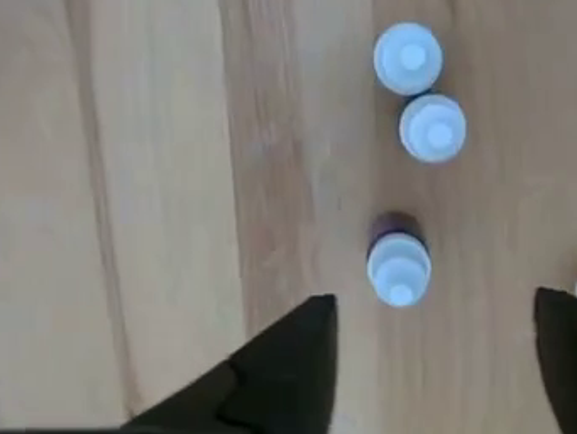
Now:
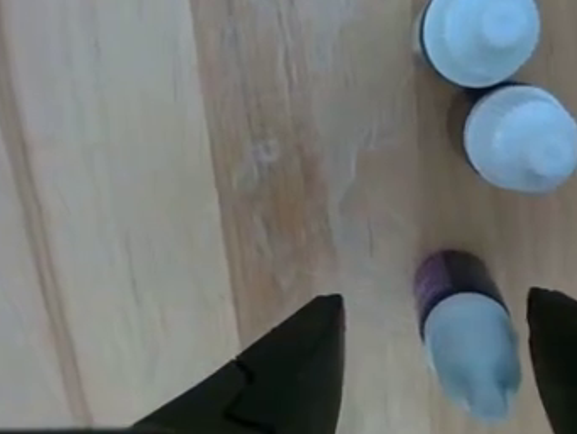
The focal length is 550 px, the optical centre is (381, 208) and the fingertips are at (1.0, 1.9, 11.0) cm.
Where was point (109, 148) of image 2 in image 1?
[156, 129]
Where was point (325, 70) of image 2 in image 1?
[312, 78]
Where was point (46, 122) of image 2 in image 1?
[113, 109]
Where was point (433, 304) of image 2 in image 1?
[376, 240]
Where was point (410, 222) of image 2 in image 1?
[367, 189]
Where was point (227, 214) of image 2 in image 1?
[238, 179]
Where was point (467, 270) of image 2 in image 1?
[405, 223]
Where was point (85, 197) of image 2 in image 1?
[136, 164]
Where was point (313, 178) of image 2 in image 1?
[301, 155]
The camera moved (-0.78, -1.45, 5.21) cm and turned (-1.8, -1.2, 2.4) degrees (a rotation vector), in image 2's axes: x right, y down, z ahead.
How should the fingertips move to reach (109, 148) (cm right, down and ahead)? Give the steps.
Same point in image 1: (156, 129)
Lens distortion: small
With the camera's turn undone = (156, 129) rotated by (1.8, 1.2, -2.4) degrees = (165, 121)
Disparity in x = 165 - 109 = 56 px
Pixels from centre = 165 - 381 = -216 px
Depth = (focal length × move right - pixels from centre × move ahead) / disparity = (550 × (-0.78) - (-216) × 5.21) / 56 = (-429 - (-1125.36)) / 56 = 696.36 / 56 = 12.4 cm
Right of the camera = (x - centre x) × depth / focal length = (109 - 381) × 12.4 / 550 = -6.1 cm
Down from the camera = (y - centre y) × depth / focal length = (148 - 208) × 12.4 / 550 = -1.4 cm
Offset = (right, down, depth) - fingertips = (-6.1, -1.4, 12.4) - (1.0, 1.9, 11.0) = (-7.1, -3.3, 1.4) cm
Between the fingers? no
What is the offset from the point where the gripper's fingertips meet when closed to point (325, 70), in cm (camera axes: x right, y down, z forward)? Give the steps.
Same point in image 1: (312, 78)
Lens distortion: small
With the camera's turn undone = (312, 78) rotated by (1.8, 1.2, -2.4) degrees = (317, 63)
Disparity in x = 317 - 325 = -8 px, too small to triangulate
Depth ≈ 11.8 cm
Right of the camera = (x - centre x) × depth / focal length = (325 - 381) × 11.8 / 550 = -1.2 cm
Down from the camera = (y - centre y) × depth / focal length = (70 - 208) × 11.8 / 550 = -3.0 cm
Offset = (right, down, depth) - fingertips = (-1.2, -3.0, 11.8) - (1.0, 1.9, 11.0) = (-2.2, -4.9, 0.8) cm
Between the fingers? no
